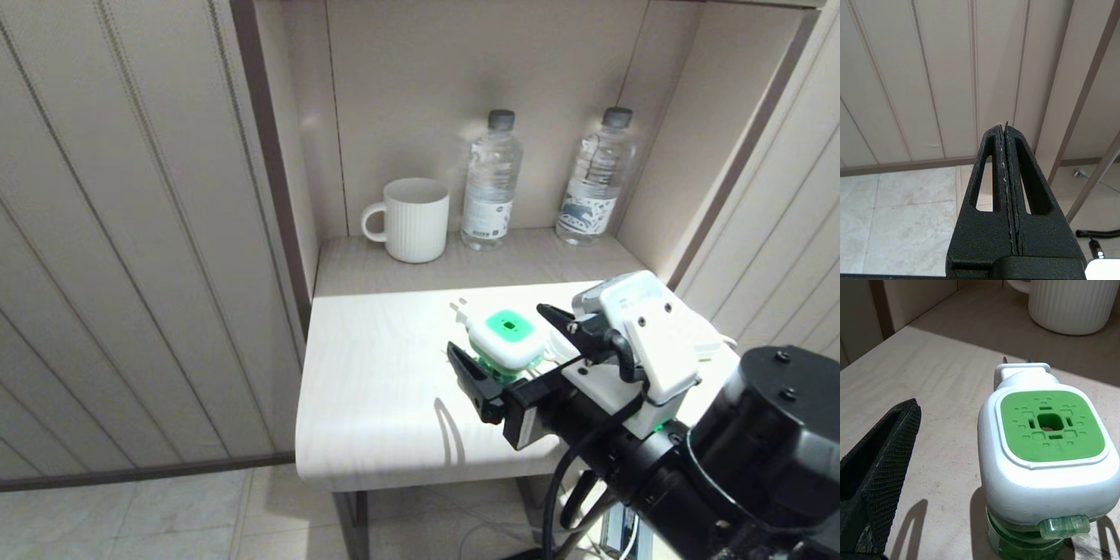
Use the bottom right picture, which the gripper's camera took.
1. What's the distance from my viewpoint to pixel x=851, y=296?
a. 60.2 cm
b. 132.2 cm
a.
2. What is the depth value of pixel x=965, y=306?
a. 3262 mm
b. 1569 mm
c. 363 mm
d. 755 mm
c.
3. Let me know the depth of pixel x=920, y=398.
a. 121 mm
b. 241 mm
b.
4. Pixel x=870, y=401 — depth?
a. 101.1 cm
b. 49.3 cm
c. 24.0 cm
c.
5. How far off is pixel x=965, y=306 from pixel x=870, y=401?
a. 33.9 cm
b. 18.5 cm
b.
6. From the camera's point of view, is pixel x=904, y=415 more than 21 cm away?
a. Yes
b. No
b.
